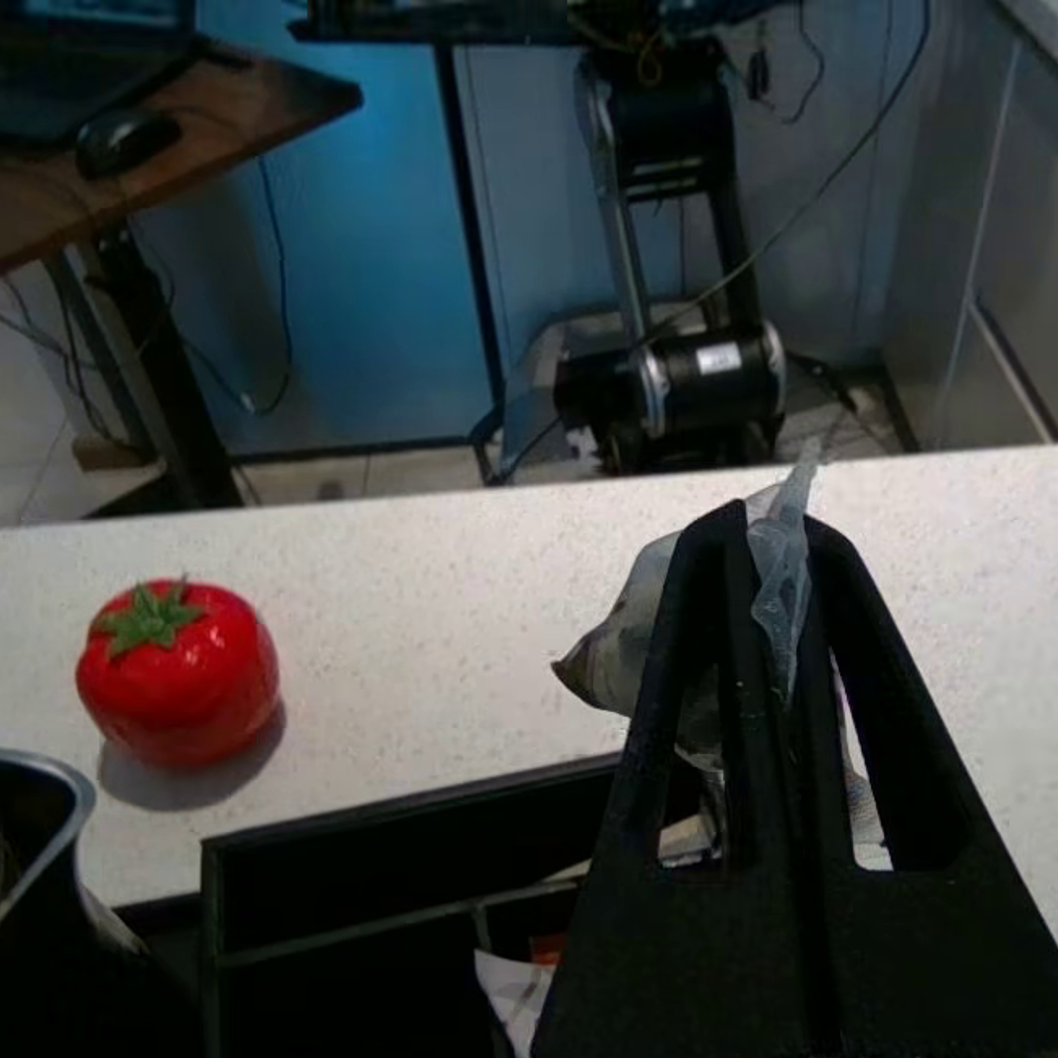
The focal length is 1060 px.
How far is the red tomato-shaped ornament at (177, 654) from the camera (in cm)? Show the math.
Physical size: about 7.6 cm
Edges: (177, 581), (177, 767)
Apparent size = 767 - 581 = 186 px
Distance from the camera = focal length * physical size / apparent size = 1060 * 7.6 / 186 = 43.3 cm
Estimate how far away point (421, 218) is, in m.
1.557
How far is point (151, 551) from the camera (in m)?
0.536
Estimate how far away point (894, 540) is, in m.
0.533
